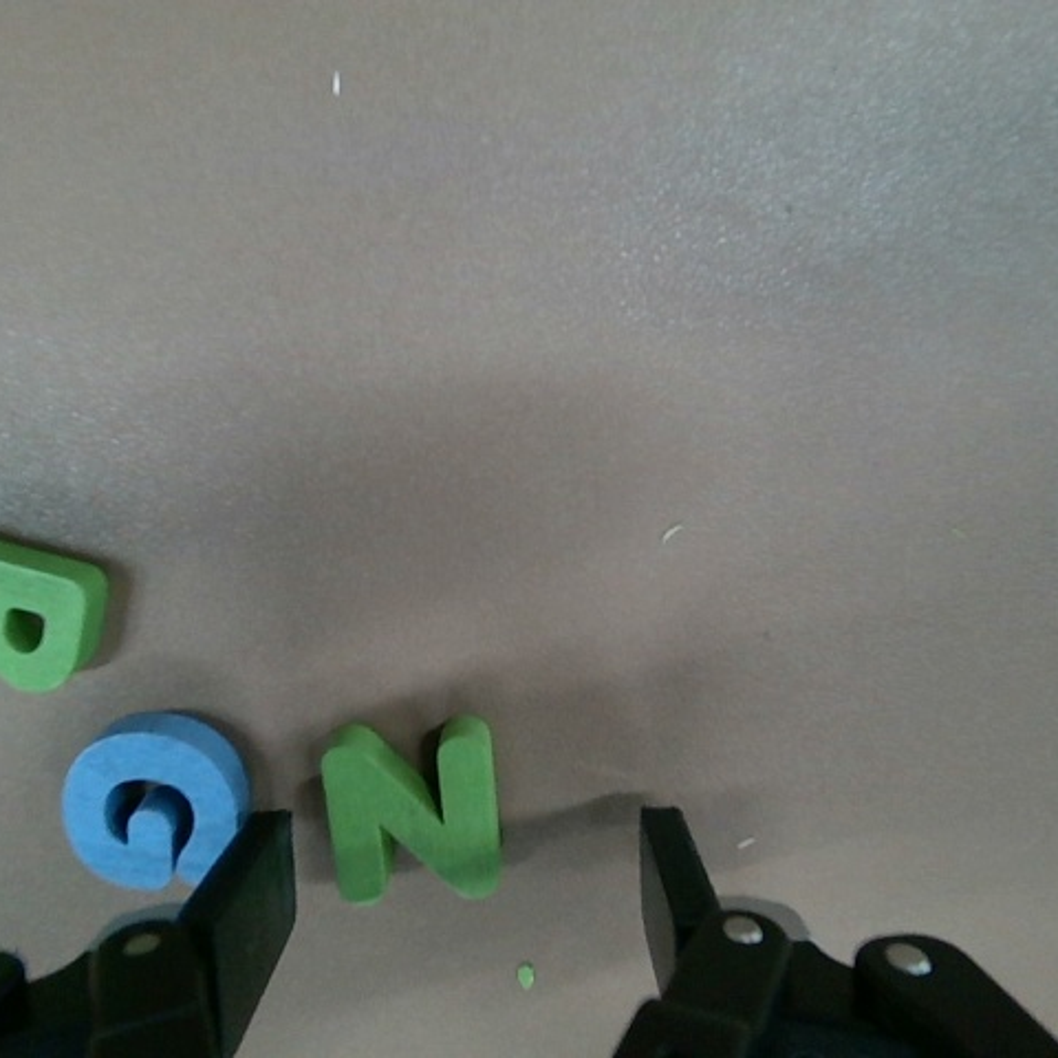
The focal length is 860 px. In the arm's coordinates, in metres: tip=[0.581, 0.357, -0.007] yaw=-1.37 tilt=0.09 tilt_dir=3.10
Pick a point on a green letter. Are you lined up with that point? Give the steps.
Green letter: pixel (380, 805)
Where the gripper would land: (465, 842)
Gap right in the image ~ -0.013 m
Gap up in the image ~ 0.016 m
Image right, in the arm's axes = (cos(yaw), sin(yaw)) = (cos(-1.37), sin(-1.37)) = (0.199, -0.980)
Image up, in the arm's axes = (-sin(yaw), cos(yaw)) = (0.980, 0.199)
Move = gap right * image right + gap up * image up = -0.013 * (0.199, -0.980) + 0.016 * (0.980, 0.199) = (0.013, 0.016) m
New position = tip + move = (0.581, 0.357) + (0.013, 0.016) = (0.594, 0.373) m
Distance to move = sqrt(0.013**2 + 0.016**2) = 0.021 m
Lined up (within 0.02 m)? 0.021 >= 0.02, so no
